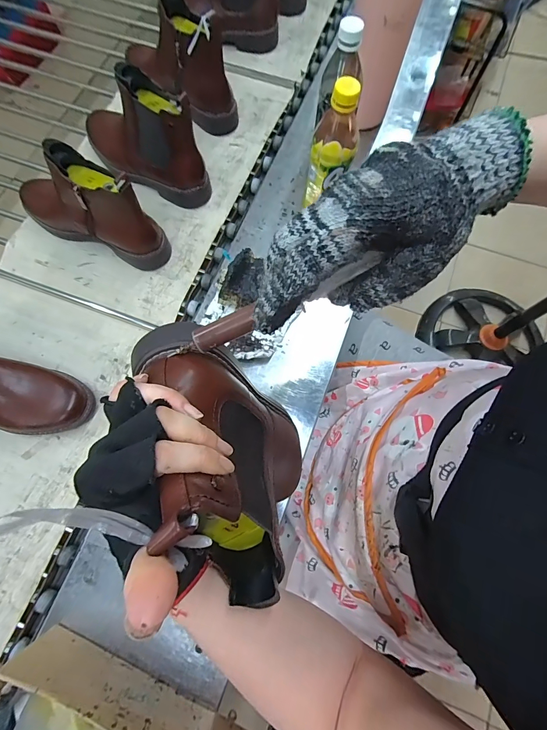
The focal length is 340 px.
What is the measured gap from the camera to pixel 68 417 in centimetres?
48.2

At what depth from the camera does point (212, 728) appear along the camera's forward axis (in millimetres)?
353

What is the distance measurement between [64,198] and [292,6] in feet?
2.32

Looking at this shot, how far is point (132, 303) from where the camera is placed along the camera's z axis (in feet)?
1.89

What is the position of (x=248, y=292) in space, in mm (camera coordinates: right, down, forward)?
(-34, -100, 470)

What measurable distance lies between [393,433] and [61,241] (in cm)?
62.8

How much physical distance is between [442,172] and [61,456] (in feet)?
1.83

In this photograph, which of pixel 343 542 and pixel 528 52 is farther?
pixel 528 52

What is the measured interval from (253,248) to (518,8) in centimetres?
120.1

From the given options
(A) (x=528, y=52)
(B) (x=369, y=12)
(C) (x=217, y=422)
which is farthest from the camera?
(A) (x=528, y=52)

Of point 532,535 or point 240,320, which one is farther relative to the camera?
point 240,320

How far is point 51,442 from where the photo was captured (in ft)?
1.64

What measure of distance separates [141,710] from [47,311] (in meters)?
0.55

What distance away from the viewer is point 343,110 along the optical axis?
0.40 metres

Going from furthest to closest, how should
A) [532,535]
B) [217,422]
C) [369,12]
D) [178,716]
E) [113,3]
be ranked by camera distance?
[113,3], [369,12], [178,716], [217,422], [532,535]

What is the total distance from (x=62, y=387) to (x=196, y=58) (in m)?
0.58

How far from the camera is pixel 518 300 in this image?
55.97 inches

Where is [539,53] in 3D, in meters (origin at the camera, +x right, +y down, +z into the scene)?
(1.331, -1.557, 1.696)

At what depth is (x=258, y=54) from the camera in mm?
742

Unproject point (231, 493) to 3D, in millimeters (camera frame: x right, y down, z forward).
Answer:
(-24, 73, 194)

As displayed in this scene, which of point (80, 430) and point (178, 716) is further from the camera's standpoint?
point (80, 430)

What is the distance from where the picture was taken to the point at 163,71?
0.65 meters

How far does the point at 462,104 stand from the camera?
1236 millimetres
